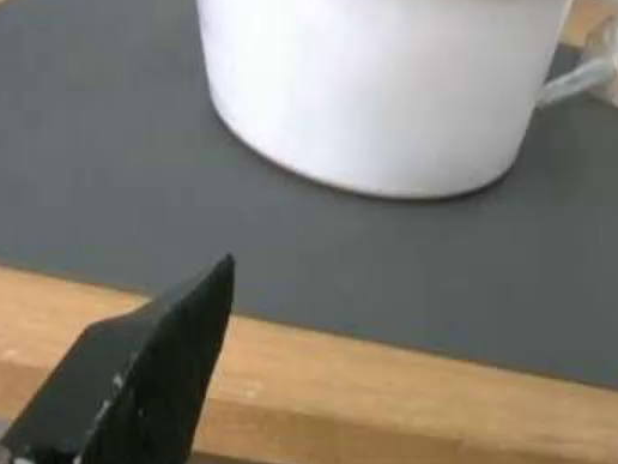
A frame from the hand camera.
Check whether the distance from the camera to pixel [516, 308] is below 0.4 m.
Yes

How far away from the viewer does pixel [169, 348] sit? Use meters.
0.103 m

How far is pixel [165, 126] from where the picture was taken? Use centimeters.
33.4 cm

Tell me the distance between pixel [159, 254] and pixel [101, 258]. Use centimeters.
2.2 cm

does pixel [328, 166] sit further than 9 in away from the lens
Yes

